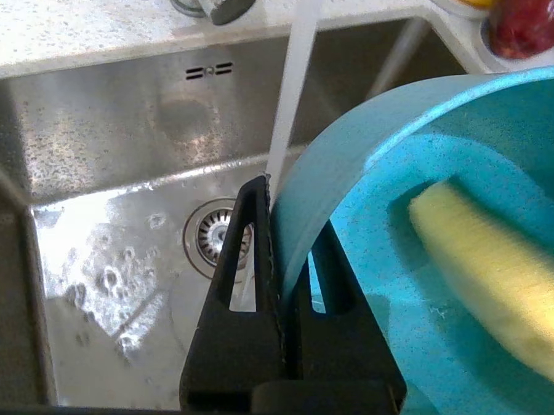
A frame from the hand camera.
> what's the gap in depth from the point at x=138, y=93 to the point at x=441, y=51
~2.7 inches
> Which one is more distant from the lens: the drain strainer near x=213, y=232 or the red fruit near x=540, y=10?
the drain strainer
> Camera-to-sink near x=97, y=143 range?
~16.3 inches
> Quick one: depth of the point at x=156, y=51?
~14.1 inches
> Q: distance between the point at x=138, y=93 and the drain strainer near x=213, y=232?
~7.8 inches
> Tell me the distance between the camera and the point at x=162, y=61.
~14.4 inches
> Estimate how far from the lens the point at x=341, y=58 is.
~18.0 inches
